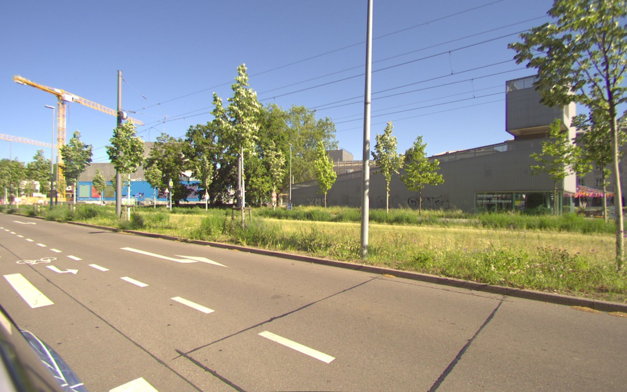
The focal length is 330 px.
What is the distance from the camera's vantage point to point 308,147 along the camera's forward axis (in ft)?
216

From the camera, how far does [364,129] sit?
7.27m

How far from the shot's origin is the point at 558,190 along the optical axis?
96.7 feet

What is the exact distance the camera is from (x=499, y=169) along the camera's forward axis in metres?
33.0

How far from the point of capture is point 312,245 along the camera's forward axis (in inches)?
329

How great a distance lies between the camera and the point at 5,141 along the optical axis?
40161 mm

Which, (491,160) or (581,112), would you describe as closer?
(581,112)

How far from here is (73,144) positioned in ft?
79.7

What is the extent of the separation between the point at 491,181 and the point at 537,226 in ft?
72.3

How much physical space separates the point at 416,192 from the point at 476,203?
6.82m

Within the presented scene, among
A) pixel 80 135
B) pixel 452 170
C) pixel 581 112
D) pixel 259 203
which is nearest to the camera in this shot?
pixel 581 112

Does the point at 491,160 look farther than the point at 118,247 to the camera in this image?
Yes

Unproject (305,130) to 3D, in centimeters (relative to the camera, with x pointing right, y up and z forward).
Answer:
(-58, 1354, 7018)

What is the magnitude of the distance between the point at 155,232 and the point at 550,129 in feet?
98.9

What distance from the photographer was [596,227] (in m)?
12.6

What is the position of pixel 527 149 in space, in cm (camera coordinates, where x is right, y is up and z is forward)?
(2102, 421, 3130)

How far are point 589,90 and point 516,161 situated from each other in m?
30.4

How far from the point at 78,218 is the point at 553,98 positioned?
938 inches

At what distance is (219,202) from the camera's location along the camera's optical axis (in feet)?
212

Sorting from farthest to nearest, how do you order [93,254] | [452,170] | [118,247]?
[452,170], [118,247], [93,254]

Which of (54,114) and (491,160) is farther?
(491,160)

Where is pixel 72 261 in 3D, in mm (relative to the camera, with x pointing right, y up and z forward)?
(-5757, -1565, 7933)

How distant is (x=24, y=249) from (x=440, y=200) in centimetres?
3596
